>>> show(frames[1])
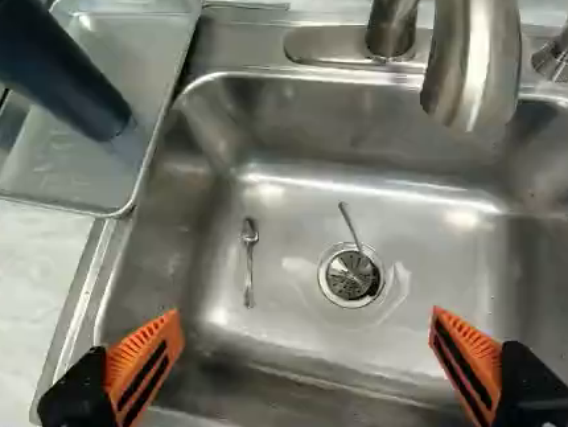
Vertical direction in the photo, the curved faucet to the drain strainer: down.
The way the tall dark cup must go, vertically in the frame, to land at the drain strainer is down.
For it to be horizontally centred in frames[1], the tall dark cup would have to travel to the right.
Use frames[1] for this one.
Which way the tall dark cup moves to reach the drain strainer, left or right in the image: right.
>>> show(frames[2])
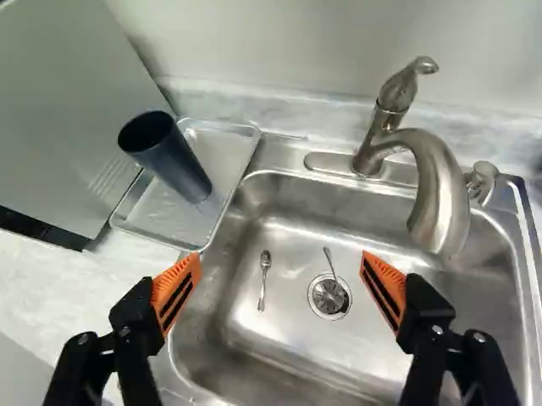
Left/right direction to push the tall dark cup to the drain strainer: right.
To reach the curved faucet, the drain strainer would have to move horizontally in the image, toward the right.
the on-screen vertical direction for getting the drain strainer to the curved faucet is up
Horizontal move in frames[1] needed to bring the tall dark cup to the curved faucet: right.
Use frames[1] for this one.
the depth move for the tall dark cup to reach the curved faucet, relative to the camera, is closer
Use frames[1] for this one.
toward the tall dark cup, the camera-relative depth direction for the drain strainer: closer
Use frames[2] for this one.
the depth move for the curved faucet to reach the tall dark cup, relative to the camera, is farther
